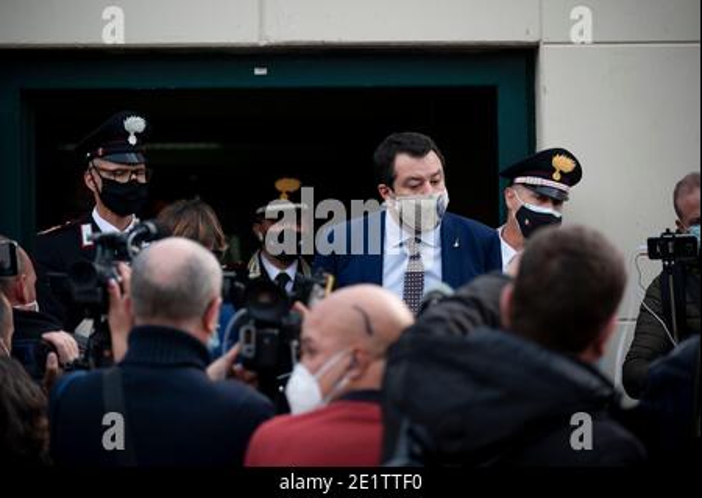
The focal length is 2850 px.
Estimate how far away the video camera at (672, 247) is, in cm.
1006.6
